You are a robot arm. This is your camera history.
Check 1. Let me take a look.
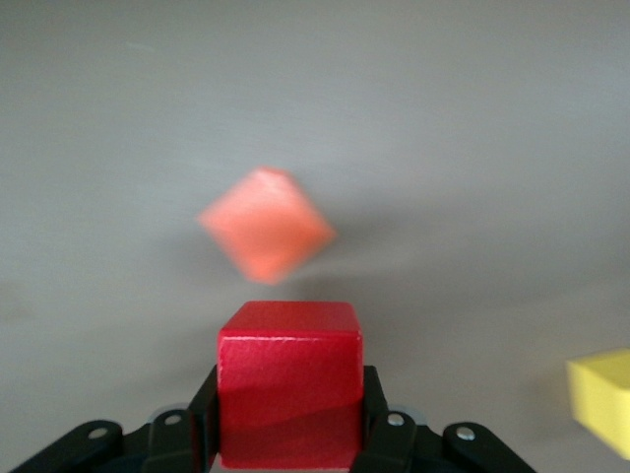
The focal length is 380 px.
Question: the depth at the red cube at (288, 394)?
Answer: Around 0.130 meters.

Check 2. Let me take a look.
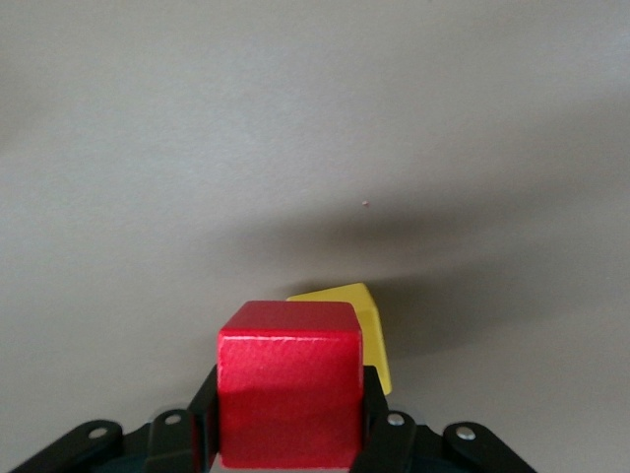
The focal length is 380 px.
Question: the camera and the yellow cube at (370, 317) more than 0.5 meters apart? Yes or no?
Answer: No

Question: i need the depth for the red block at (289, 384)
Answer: Around 0.131 meters.

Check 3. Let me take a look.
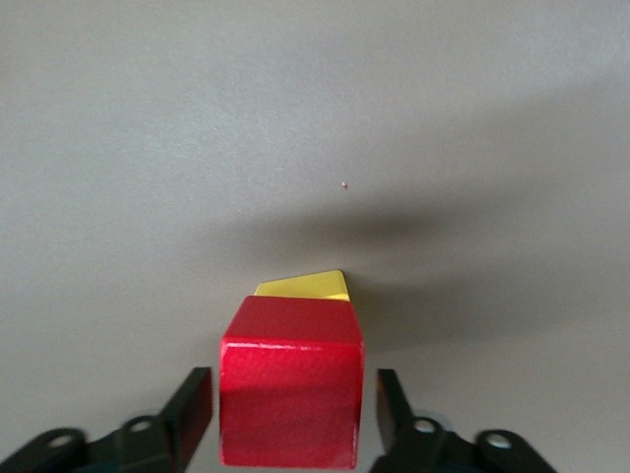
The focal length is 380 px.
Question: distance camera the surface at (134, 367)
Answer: About 0.235 meters.

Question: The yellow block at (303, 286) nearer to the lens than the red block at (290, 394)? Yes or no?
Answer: No

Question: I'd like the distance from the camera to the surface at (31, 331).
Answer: I'd estimate 0.229 meters.

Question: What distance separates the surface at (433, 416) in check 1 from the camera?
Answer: I'd estimate 0.292 meters.

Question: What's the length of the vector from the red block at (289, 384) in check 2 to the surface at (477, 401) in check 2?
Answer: My estimate is 0.188 meters.

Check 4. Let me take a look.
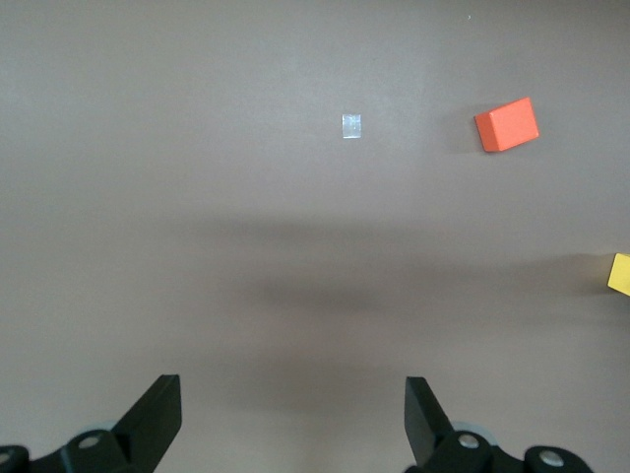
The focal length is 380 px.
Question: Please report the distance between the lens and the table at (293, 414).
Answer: I'd estimate 0.607 meters.

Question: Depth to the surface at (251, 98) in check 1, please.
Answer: I'd say 0.256 meters.

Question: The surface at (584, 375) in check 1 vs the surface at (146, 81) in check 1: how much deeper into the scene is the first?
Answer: My estimate is 0.040 meters.

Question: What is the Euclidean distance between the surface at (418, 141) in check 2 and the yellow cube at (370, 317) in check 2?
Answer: About 0.109 meters, straight-line.

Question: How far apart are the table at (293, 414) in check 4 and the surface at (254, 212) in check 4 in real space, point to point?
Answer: Close to 0.329 meters.

